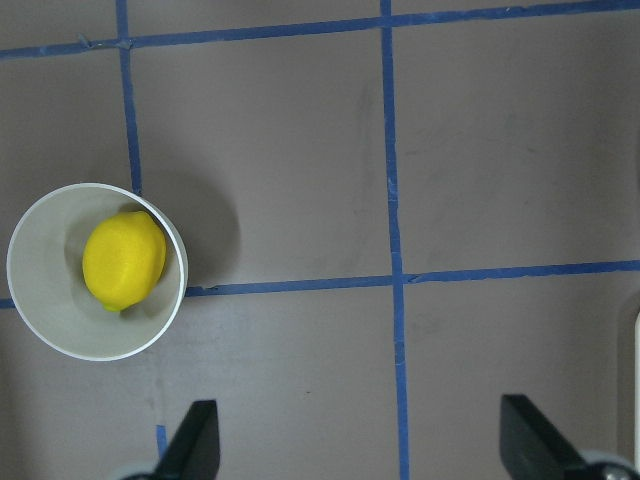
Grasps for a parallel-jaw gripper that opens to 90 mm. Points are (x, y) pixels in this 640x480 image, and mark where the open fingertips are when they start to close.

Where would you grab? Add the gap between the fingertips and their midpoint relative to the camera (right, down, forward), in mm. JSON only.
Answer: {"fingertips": [[115, 217], [123, 162]], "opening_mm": 49, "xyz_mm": [-178, -43, 408]}

